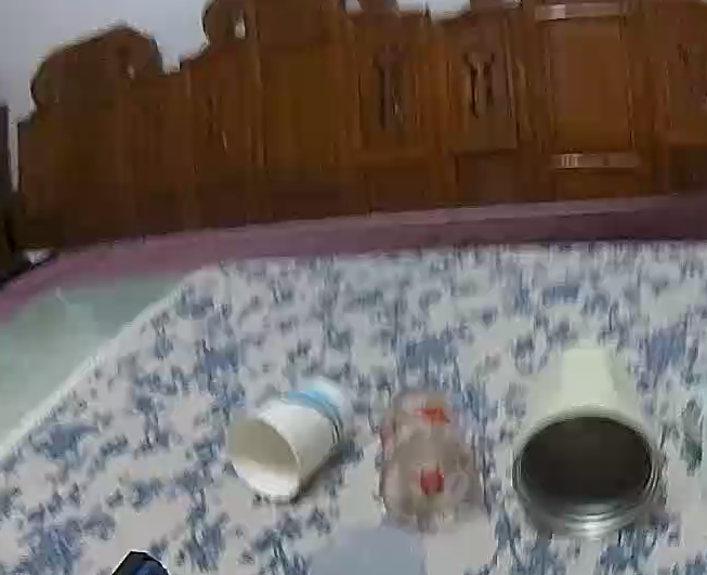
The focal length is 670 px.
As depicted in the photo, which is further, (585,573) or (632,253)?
(632,253)

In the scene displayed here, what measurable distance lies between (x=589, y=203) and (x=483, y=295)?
77.0 cm

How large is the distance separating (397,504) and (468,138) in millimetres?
1201

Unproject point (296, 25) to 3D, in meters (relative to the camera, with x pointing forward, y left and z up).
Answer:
(1.616, 0.159, 0.672)

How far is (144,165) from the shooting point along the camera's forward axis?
1.854 metres

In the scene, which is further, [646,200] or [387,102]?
[387,102]

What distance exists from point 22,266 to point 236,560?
1746mm

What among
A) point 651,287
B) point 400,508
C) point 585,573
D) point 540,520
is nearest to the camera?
point 585,573

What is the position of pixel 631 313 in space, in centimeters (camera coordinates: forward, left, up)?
(64.8, -28.6, -2.3)

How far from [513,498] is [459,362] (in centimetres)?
20.4

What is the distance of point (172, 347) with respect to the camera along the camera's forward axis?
78.4 centimetres

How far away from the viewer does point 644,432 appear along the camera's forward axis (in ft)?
1.133

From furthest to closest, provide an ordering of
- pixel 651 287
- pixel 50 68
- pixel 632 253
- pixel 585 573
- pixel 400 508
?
pixel 50 68 > pixel 632 253 > pixel 651 287 > pixel 400 508 > pixel 585 573

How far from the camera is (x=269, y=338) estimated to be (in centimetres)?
75.3

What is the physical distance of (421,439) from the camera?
0.408 metres

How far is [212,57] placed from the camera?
172.2 centimetres

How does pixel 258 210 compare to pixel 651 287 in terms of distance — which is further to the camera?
pixel 258 210

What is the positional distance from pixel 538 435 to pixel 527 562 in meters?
0.079

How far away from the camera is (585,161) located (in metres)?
1.413

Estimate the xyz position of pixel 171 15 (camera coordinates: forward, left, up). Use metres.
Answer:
(1.764, 0.535, 0.786)

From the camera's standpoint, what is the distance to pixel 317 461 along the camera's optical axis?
0.477 meters

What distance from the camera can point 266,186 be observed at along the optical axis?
1.714 m

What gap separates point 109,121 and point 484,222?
1181 millimetres
